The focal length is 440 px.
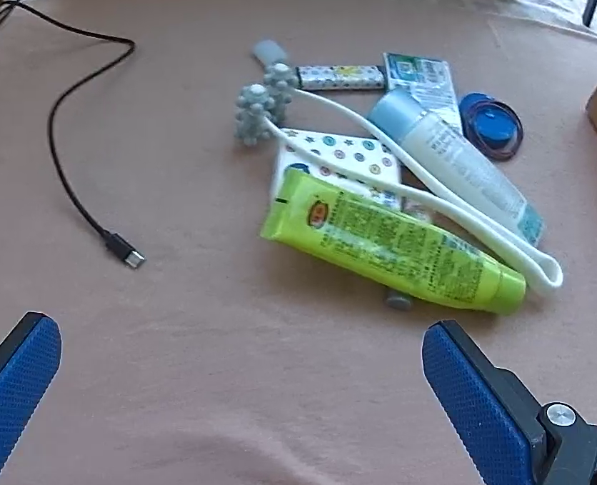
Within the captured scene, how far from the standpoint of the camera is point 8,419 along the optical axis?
0.074 metres

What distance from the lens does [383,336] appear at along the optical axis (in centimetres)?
24.3

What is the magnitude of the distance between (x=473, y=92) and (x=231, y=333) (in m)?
0.280

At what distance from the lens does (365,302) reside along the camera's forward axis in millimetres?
252

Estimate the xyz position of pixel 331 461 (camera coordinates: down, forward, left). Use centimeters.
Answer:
(11.4, 21.0, -2.0)

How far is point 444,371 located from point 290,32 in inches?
13.35

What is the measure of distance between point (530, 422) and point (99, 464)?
0.208 m

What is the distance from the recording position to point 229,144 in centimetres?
29.5

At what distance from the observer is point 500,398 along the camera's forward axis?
3.15 inches

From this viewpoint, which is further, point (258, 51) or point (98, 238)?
point (258, 51)

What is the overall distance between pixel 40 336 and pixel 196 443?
0.140 metres

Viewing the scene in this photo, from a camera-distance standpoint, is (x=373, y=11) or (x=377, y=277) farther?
(x=373, y=11)

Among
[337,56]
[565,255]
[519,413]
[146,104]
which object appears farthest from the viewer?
[337,56]

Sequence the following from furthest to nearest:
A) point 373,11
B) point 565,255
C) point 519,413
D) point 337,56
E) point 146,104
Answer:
point 373,11, point 337,56, point 146,104, point 565,255, point 519,413

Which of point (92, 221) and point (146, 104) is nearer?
point (92, 221)

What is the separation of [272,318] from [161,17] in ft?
0.987

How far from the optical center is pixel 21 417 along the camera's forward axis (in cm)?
8.0

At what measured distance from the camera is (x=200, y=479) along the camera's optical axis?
198mm

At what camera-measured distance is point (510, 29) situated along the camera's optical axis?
1.322 feet

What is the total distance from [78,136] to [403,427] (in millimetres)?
290

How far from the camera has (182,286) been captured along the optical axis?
0.246 metres

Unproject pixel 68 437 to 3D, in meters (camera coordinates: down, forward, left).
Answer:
(0.110, 0.198, 0.119)

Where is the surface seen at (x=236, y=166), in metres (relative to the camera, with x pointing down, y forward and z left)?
(-0.051, 0.288, 0.041)
